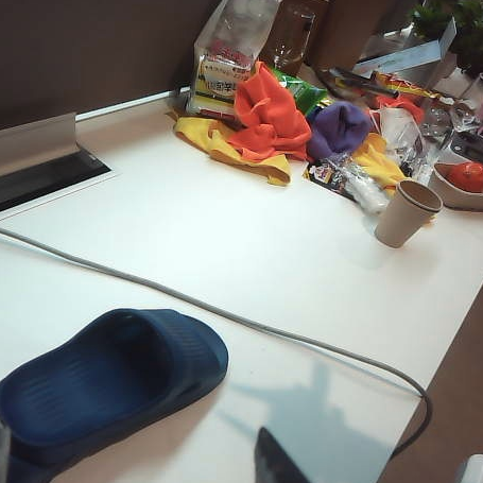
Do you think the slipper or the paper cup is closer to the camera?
the slipper

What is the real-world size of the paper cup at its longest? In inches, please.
about 4.5 inches

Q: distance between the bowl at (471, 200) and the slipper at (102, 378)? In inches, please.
about 34.5 inches

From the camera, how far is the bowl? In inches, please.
about 38.6 inches

